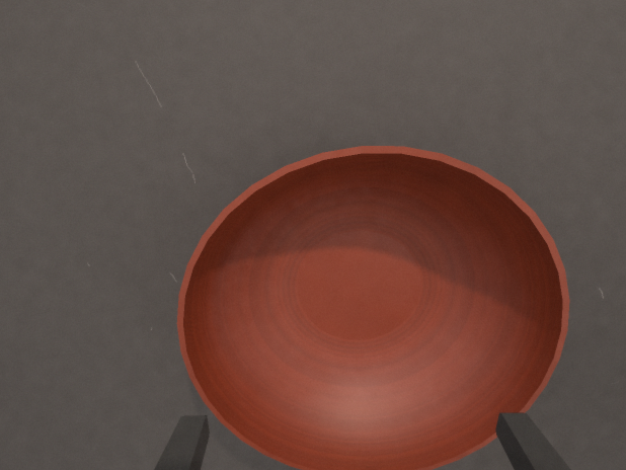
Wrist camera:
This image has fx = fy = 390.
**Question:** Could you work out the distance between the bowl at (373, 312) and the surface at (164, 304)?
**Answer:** 5.3 in

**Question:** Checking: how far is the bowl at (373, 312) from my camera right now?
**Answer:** 9.7 in

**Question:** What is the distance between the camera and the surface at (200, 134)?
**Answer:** 8.4 in

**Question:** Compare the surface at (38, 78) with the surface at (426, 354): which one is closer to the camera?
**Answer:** The surface at (38, 78)

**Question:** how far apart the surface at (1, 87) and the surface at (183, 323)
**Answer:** 6.3 in

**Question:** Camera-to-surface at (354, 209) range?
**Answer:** 8.7 in

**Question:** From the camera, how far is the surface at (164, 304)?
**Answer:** 9.9 in

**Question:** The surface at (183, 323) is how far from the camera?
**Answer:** 7.5 in

